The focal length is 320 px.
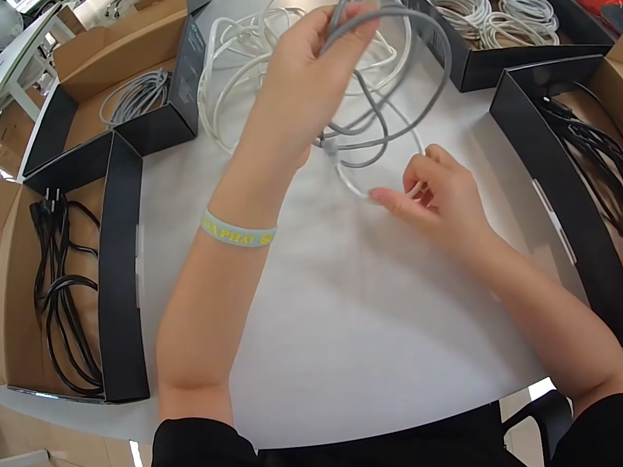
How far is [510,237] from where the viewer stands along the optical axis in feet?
1.000

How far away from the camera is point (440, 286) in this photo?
30.1 cm

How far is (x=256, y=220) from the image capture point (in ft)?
0.635

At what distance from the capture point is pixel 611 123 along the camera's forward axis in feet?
0.950

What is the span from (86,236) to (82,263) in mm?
40

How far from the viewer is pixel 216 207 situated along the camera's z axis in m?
0.188

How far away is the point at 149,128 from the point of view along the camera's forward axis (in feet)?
1.419

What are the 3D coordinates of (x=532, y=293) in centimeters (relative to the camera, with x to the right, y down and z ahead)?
(19.1, 5.5, 22.8)

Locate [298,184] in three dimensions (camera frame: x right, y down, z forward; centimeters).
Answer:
(-1.4, -5.5, 36.1)

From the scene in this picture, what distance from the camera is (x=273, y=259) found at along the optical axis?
336 mm

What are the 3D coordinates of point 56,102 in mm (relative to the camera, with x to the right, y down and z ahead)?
(-509, -252, 448)

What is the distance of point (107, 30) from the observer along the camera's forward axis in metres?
0.579

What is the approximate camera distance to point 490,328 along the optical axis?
274 millimetres
